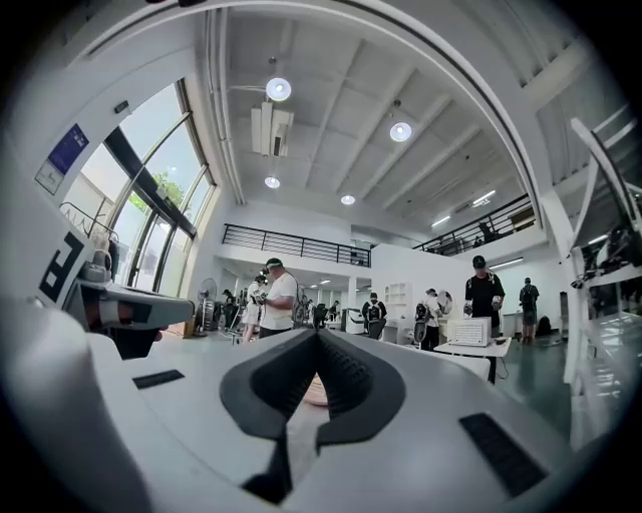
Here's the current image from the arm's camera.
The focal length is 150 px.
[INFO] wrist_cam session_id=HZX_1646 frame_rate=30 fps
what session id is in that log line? The session id is HZX_1646.
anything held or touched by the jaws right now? Nothing is clearly held; a pale pinkish thing shows through the gap between the jaws, but I can't tell if they're touching it.
What is the depth value of the spot seen at (313, 390)? [metres] 0.52m
Between the surface at (429, 347) and the surface at (361, 263), which is further from where the shot was taken? the surface at (361, 263)
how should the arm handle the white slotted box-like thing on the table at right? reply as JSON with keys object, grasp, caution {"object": "white slotted box-like item on the right-hand table", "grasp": "hold it by opposite sides and lift level", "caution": "a person is standing right by it, so wait until they are clear"}
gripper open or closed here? closed or nearly closed
